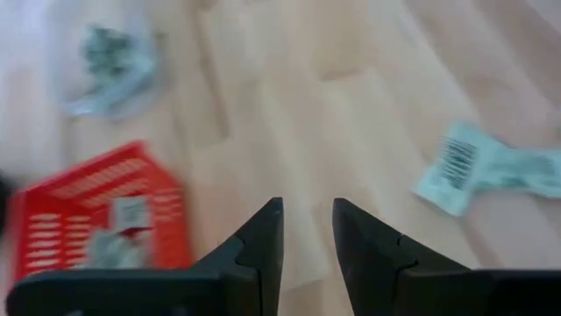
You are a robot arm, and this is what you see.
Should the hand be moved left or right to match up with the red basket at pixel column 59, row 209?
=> left
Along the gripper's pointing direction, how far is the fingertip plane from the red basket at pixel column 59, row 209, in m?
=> 0.100 meters
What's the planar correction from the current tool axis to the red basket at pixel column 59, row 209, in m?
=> left: 0.189 meters and down: 0.057 meters
